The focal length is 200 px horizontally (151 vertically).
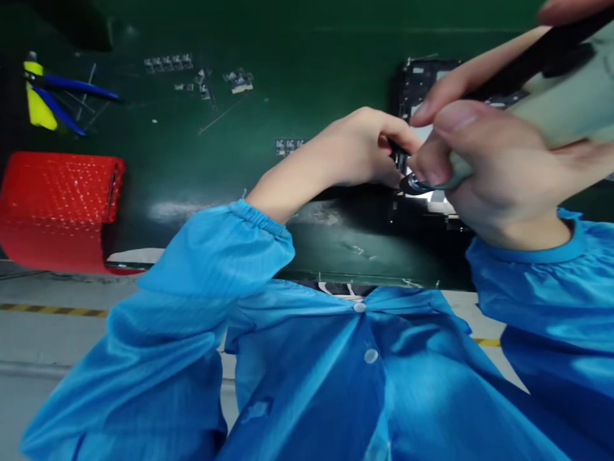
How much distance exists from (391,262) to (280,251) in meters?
0.142

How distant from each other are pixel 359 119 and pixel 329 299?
343 mm

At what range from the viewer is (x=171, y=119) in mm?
216

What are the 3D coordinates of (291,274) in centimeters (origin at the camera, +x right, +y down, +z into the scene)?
(-1.9, 6.7, 23.4)

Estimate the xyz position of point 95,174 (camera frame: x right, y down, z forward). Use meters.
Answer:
(-0.233, -0.081, 0.188)

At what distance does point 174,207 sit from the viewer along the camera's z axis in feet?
0.726

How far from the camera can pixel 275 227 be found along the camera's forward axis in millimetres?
154

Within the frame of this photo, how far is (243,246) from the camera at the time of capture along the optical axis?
141mm

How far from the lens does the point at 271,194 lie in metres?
0.149

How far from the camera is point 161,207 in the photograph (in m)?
0.219

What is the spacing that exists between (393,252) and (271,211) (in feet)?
0.538

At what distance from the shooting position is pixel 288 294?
37.3 centimetres

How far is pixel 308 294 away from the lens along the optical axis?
1.215 ft

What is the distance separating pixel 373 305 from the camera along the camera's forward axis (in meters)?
0.362

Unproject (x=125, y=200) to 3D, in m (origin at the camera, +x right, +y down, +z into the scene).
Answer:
(-0.219, -0.048, 0.212)
